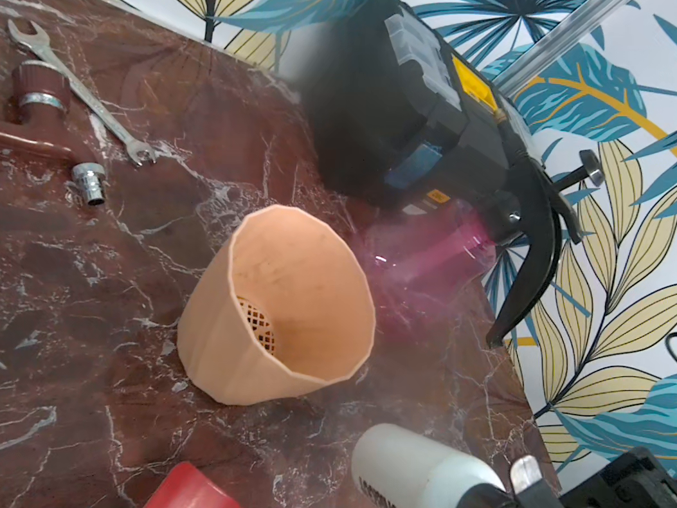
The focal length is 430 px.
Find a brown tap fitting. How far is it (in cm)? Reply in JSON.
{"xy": [42, 136], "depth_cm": 33.4}
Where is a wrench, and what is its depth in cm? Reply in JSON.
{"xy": [141, 152], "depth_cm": 41.3}
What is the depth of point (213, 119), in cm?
50.1
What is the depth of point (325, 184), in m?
0.606
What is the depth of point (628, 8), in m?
0.732
